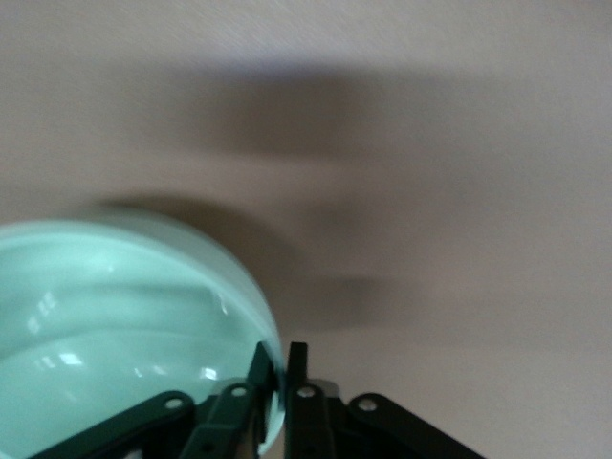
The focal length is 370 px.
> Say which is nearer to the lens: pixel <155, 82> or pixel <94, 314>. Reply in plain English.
Pixel <155, 82> is nearer the lens.
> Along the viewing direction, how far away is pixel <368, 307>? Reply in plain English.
About 18.9 centimeters from the camera.
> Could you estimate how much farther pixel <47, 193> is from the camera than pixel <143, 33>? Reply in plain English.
The gap is 2.5 centimeters.
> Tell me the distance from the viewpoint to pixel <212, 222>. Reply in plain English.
Depth: 16.8 centimeters.
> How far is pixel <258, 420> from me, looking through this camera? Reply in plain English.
Pixel <258, 420> sits about 12.3 centimeters away.
